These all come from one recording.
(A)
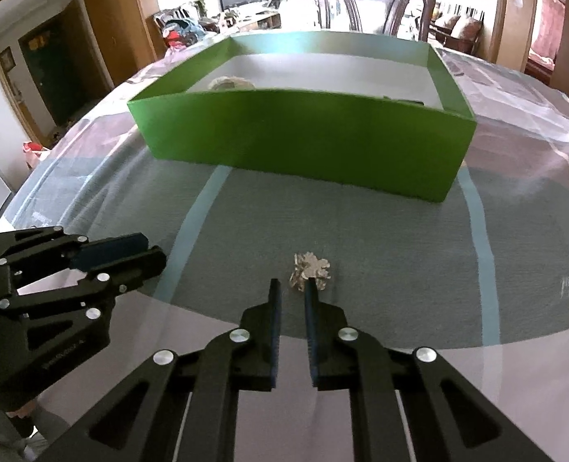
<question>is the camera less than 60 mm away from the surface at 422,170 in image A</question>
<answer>no</answer>
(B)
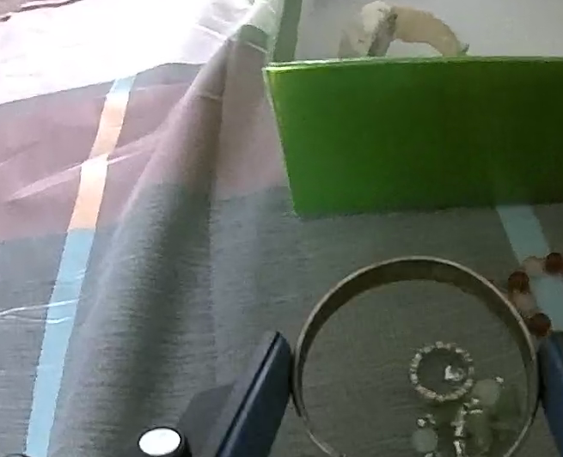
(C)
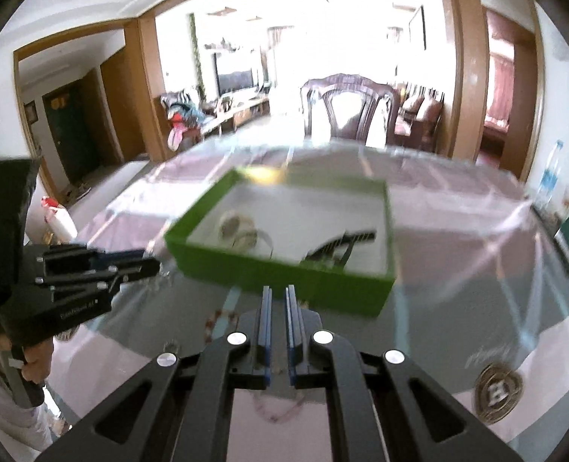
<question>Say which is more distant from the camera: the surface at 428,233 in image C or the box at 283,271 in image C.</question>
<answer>the surface at 428,233 in image C</answer>
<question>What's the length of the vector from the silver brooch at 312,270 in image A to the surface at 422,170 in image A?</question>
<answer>about 96 mm</answer>
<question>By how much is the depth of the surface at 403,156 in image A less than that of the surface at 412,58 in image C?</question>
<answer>2723 mm</answer>
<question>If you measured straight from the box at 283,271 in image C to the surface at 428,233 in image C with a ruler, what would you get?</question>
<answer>about 276 mm</answer>
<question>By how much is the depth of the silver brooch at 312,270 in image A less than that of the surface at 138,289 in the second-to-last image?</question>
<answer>58 mm</answer>
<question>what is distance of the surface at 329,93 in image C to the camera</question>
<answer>about 877 mm</answer>
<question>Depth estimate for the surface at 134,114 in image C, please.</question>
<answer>about 2621 mm</answer>
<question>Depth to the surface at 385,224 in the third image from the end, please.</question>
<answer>about 158 mm</answer>
